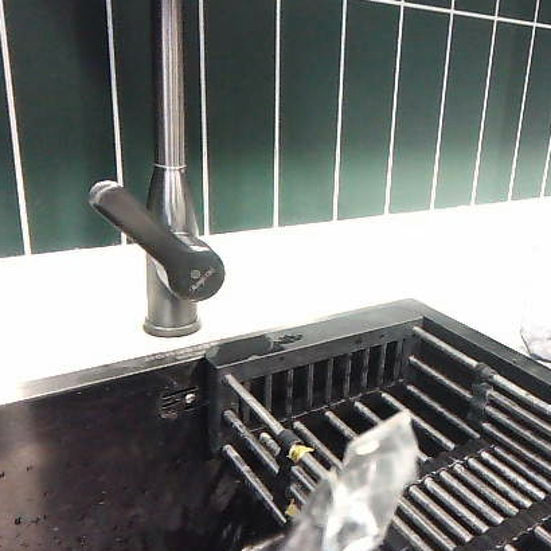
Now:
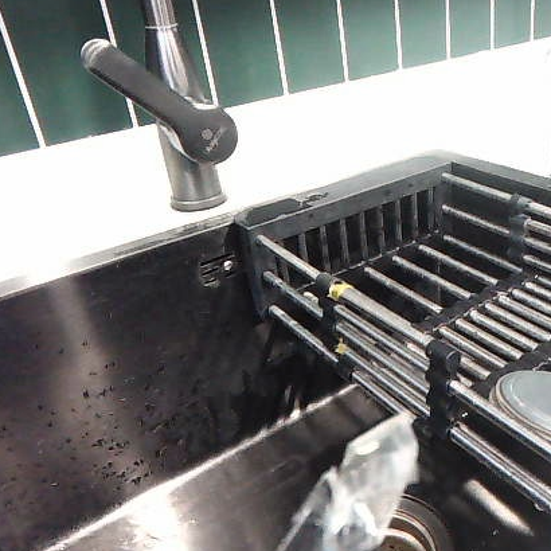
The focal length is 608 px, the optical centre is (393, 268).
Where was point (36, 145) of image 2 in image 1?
[22, 253]
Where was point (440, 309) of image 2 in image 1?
hidden
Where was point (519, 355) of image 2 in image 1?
[468, 538]
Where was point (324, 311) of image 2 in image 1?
[280, 468]
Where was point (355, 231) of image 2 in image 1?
[322, 374]
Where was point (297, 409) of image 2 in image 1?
[233, 550]
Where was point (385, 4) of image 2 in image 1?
[379, 156]
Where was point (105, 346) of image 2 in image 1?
[49, 472]
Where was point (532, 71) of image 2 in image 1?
[508, 228]
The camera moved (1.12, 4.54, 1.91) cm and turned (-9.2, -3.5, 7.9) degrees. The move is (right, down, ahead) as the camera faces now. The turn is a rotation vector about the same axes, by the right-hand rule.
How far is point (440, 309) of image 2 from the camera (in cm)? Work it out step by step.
Same point in image 1: hidden, so can't triangulate
Estimated depth ~ 47.9 cm
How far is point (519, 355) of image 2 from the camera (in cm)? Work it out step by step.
Same point in image 1: (468, 538)
Lens distortion: small
With the camera's turn undone = (468, 538) rotated by (9.2, 3.5, -7.9) degrees = (529, 416)
Parallax in y = 416 - 355 = 61 px
Pixels from centre = 416 - 268 = 148 px
Depth = (focal length * move down - pixels from centre * move ahead) / parallax = (608 * 4.54 - 148 * 1.91) / 61 = (2760.32 - 282.68) / 61 = 2477.64 / 61 = 40.6 cm
